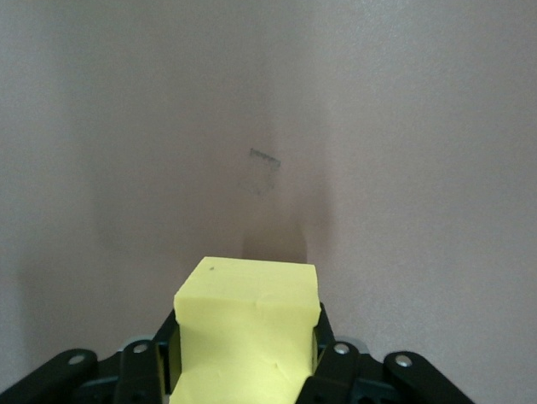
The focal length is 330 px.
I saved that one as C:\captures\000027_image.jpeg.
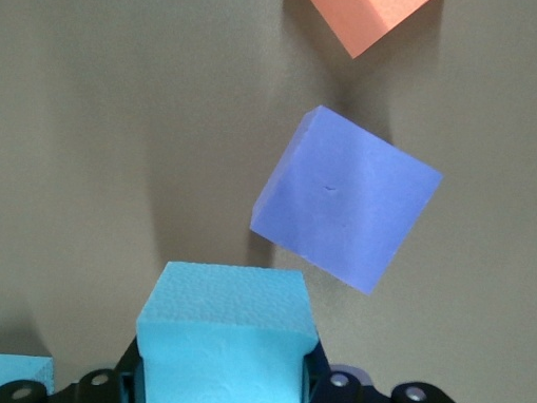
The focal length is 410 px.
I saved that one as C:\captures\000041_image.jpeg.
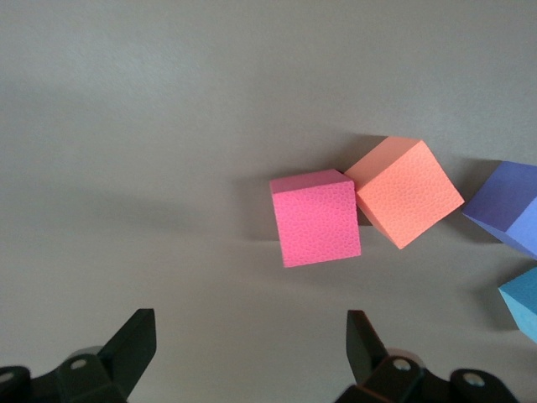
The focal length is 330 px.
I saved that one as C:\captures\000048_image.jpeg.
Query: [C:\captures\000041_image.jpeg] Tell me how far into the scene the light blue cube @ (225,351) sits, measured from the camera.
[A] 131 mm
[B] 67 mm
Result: A
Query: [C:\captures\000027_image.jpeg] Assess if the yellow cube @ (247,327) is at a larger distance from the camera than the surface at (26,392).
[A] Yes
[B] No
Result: A
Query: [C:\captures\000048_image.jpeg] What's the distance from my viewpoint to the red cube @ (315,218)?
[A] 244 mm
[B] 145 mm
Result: A
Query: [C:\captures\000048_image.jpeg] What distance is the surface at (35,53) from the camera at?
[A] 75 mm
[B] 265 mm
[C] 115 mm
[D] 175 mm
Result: B
